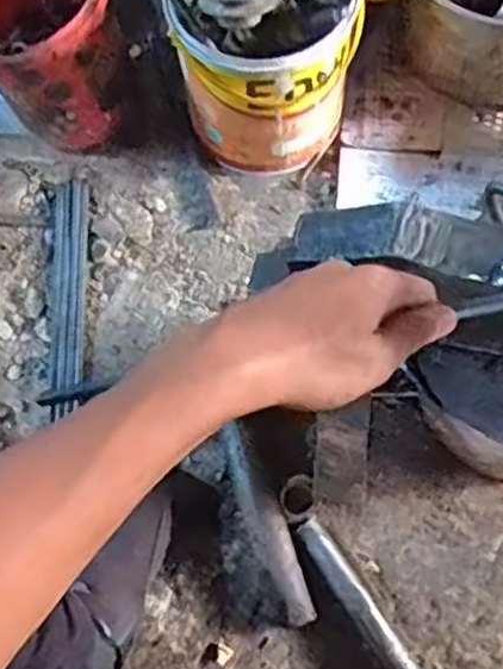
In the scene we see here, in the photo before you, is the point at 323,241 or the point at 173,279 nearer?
the point at 323,241

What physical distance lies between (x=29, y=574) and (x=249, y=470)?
0.417m

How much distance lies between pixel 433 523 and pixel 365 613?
110 millimetres

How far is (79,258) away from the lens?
2.696ft

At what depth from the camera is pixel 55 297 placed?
80.6 centimetres

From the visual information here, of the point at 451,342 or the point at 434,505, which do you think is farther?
the point at 434,505

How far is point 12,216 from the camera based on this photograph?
2.800 ft

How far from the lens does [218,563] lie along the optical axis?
0.712 metres

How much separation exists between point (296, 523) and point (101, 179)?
431 millimetres

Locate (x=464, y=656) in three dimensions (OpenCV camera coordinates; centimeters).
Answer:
(18.6, 28.2, 67.7)

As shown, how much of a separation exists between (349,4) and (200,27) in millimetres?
140

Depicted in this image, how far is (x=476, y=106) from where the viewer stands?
0.868 m

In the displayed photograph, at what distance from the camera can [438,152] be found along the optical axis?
865 millimetres

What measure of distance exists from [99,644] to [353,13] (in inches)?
23.21

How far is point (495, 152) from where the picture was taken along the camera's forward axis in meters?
0.858

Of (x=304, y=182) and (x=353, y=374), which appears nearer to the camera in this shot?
(x=353, y=374)

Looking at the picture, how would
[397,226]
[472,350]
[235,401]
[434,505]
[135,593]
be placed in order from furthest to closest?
[434,505], [135,593], [472,350], [397,226], [235,401]

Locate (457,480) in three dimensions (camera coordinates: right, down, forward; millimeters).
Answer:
(195, 139, 736)

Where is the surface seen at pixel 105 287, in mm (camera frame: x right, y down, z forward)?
(-155, -50, 814)

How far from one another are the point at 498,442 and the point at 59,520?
1.280 feet

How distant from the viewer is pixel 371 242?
455 mm

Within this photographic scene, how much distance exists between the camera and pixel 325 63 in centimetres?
72.4

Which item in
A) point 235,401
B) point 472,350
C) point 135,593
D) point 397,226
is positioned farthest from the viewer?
point 135,593
